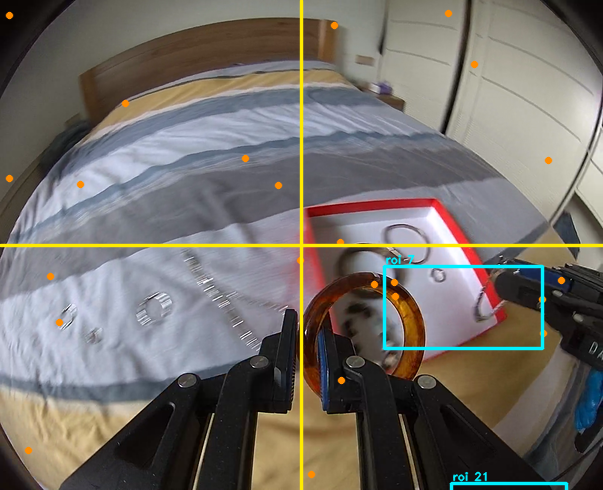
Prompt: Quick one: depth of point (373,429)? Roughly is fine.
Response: The depth of point (373,429) is 48 mm.

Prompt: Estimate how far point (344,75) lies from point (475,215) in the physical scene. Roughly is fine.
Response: Taking depth into account, point (475,215) and point (344,75) are 1782 mm apart.

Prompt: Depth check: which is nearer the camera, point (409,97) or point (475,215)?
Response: Between point (409,97) and point (475,215), the lens is nearest to point (475,215).

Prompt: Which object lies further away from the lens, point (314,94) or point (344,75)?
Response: Comparing point (344,75) and point (314,94), the more distant object is point (344,75).

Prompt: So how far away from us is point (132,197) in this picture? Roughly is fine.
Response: Along the camera's viewing axis, point (132,197) is 350 mm out.

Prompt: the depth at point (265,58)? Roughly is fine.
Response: Point (265,58) lies at roughly 1118 mm from the camera.

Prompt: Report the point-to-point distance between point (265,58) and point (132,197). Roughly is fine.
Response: A straight line from point (265,58) to point (132,197) would be 1438 mm long.

